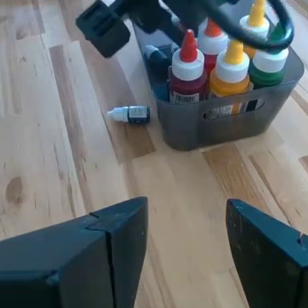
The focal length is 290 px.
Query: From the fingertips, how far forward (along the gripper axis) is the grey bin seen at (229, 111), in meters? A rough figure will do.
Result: 0.16
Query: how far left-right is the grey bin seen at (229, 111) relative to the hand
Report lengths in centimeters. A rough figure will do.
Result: right: 5
